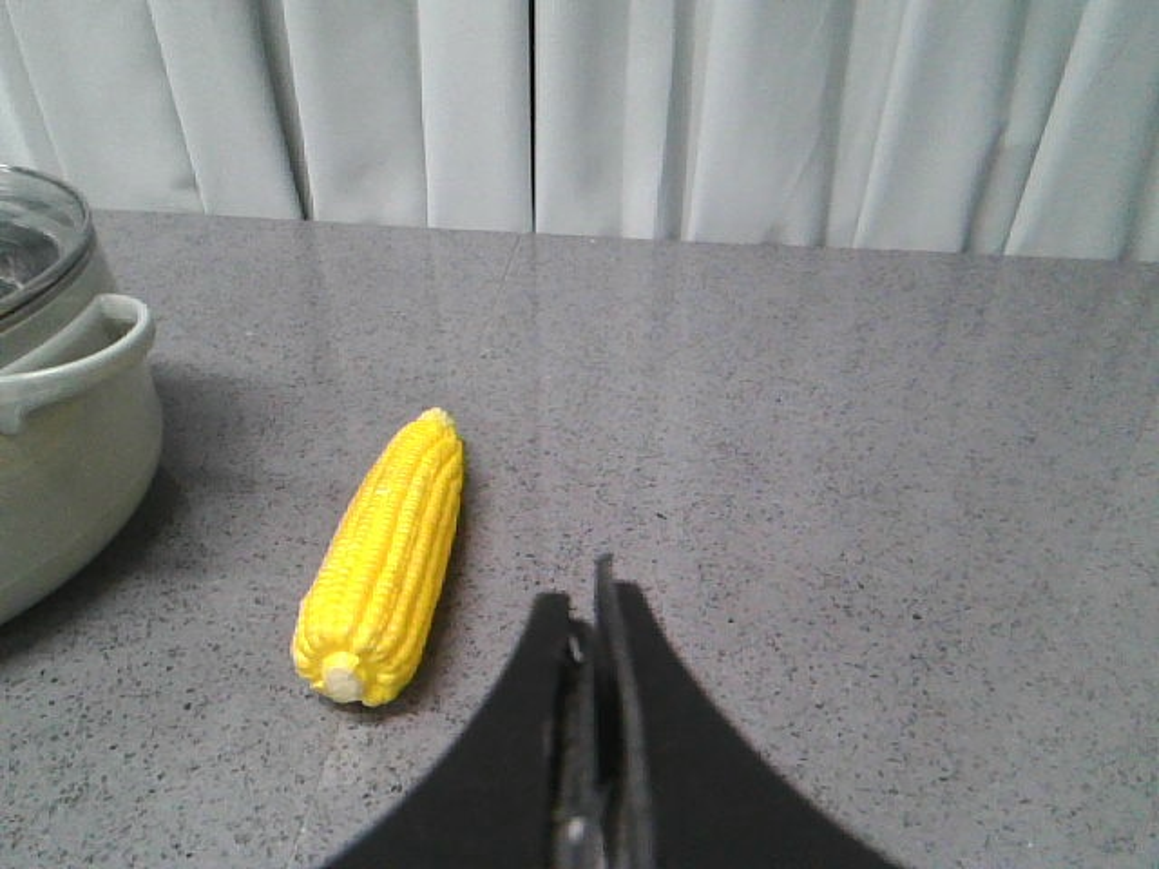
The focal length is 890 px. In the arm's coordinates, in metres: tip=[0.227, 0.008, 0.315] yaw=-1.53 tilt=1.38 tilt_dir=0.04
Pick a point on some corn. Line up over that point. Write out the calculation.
Corn: at (368, 607)
Where the gripper would land: below the picture
Offset right in the picture ≈ -0.084 m
Offset up in the picture ≈ 0.166 m
Picture right, in the arm's axes = (cos(yaw), sin(yaw)) = (cos(-1.53), sin(-1.53)) = (0.041, -0.999)
Picture up, in the arm's axes = (-sin(yaw), cos(yaw)) = (0.999, 0.041)
Move = offset right × picture right + offset up × picture up = -0.084 × (0.041, -0.999) + 0.166 × (0.999, 0.041) = (0.162, 0.091) m
Target = tip + move = (0.227, 0.008) + (0.162, 0.091) = (0.389, 0.099) m
Length of the move = √(0.162² + 0.091²) = 0.186 m
Lined up already (within 0.02 m)? 0.186 ≥ 0.02, so no
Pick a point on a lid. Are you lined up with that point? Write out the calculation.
Lid: at (46, 221)
Where the gripper would land: below the picture
Offset right in the picture ≈ -0.255 m
Offset up in the picture ≈ 0.330 m
Picture right, in the arm's axes = (cos(yaw), sin(yaw)) = (cos(-1.53), sin(-1.53)) = (0.041, -0.999)
Picture up, in the arm's axes = (-sin(yaw), cos(yaw)) = (0.999, 0.041)
Move = offset right × picture right + offset up × picture up = -0.255 × (0.041, -0.999) + 0.330 × (0.999, 0.041) = (0.319, 0.268) m
Target = tip + move = (0.227, 0.008) + (0.319, 0.268) = (0.546, 0.276) m
Length of the move = √(0.319² + 0.268²) = 0.417 m
Lined up (within 0.02 m)? 0.417 ≥ 0.02, so no
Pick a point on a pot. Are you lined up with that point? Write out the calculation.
Pot: at (78, 397)
Where the gripper would land: below the picture
Offset right in the picture ≈ -0.202 m
Offset up in the picture ≈ 0.225 m
Picture right, in the arm's axes = (cos(yaw), sin(yaw)) = (cos(-1.53), sin(-1.53)) = (0.041, -0.999)
Picture up, in the arm's axes = (-sin(yaw), cos(yaw)) = (0.999, 0.041)
Move = offset right × picture right + offset up × picture up = -0.202 × (0.041, -0.999) + 0.225 × (0.999, 0.041) = (0.216, 0.211) m
Target = tip + move = (0.227, 0.008) + (0.216, 0.211) = (0.443, 0.219) m
Length of the move = √(0.216² + 0.211²) = 0.302 m
Lined up (within 0.02 m)? 0.302 ≥ 0.02, so no
